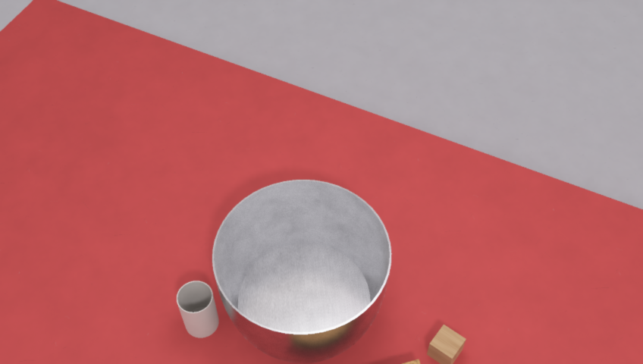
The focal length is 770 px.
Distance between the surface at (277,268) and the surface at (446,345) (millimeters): 255
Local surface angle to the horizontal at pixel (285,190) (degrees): 89
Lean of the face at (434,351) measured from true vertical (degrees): 1
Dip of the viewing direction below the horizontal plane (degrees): 54
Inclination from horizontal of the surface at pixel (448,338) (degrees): 0
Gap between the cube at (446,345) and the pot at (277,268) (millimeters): 75
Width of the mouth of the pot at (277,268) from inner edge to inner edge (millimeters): 213
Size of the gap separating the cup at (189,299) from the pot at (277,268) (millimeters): 9
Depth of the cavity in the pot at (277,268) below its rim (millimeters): 125
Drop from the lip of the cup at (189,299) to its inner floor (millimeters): 69
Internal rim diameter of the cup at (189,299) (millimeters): 43
